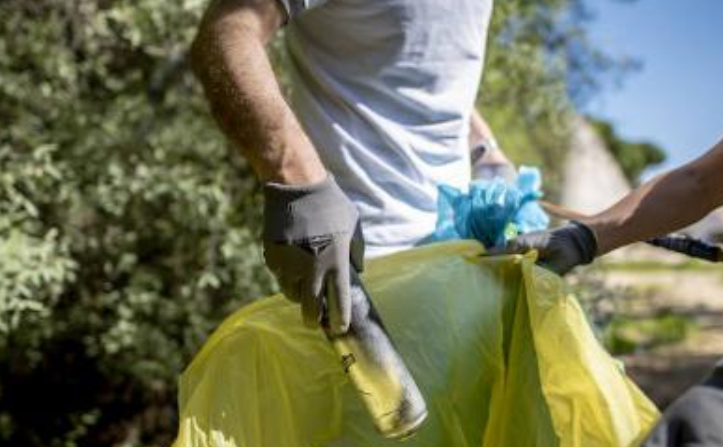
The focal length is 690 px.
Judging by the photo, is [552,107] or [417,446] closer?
[417,446]

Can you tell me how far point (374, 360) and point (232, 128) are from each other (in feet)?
1.59

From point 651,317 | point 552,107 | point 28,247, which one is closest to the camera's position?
point 28,247

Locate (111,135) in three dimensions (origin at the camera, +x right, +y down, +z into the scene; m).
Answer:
(-1.35, -0.47, 3.69)

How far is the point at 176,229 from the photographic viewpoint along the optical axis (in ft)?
12.5

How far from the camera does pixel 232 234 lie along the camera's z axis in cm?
359

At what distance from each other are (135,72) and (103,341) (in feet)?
5.53

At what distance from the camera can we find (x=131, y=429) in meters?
4.29

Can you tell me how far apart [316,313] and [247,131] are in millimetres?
341

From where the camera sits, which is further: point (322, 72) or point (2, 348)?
point (2, 348)

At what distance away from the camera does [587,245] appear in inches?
67.3

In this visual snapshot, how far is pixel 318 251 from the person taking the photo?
46.2 inches

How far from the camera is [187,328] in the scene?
3855 millimetres

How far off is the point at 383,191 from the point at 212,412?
591mm

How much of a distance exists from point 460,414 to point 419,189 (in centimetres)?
49

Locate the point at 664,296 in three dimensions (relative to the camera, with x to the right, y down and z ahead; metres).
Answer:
(6.27, 1.52, 14.75)

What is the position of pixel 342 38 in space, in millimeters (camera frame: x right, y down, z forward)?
(-42, -400, 1510)

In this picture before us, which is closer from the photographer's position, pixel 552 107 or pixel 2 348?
pixel 2 348

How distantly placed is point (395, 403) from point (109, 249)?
291 centimetres

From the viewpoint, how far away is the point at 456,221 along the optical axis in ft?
5.38

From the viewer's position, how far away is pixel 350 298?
1206 millimetres

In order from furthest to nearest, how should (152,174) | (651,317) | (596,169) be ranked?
1. (596,169)
2. (651,317)
3. (152,174)

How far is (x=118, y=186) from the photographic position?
353cm
